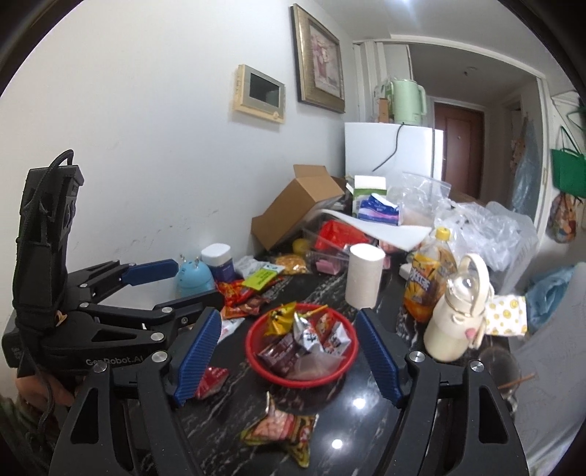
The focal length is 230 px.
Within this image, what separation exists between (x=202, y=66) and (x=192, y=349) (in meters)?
0.617

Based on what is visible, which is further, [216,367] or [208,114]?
[208,114]

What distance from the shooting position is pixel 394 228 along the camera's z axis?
0.614 metres

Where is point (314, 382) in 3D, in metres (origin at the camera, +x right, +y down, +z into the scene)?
(0.035, 0.179, 0.266)

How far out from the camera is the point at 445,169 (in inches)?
114.34

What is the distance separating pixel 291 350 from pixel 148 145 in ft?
1.574

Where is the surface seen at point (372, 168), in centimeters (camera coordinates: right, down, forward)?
(42.0, -40.5, 101.8)

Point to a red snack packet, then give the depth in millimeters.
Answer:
(211, 381), 282 millimeters

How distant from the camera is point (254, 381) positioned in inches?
12.94

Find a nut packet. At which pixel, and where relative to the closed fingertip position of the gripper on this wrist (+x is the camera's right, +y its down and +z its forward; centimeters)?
(282, 430), offset (-0.8, 18.4, 8.1)

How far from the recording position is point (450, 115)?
242.6 centimetres

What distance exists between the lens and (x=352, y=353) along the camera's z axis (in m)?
0.304

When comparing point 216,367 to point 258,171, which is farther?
point 258,171

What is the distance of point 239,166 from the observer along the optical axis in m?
0.603

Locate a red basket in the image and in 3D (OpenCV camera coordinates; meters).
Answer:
(304, 381), at (0.023, 0.189, 0.285)

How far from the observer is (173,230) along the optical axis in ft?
1.538

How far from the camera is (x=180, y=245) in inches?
19.43

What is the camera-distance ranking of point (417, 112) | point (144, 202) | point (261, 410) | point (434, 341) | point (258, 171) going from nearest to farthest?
point (261, 410)
point (434, 341)
point (144, 202)
point (258, 171)
point (417, 112)

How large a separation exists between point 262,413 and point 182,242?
40.7cm

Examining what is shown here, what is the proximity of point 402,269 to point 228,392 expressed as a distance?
51.8 centimetres
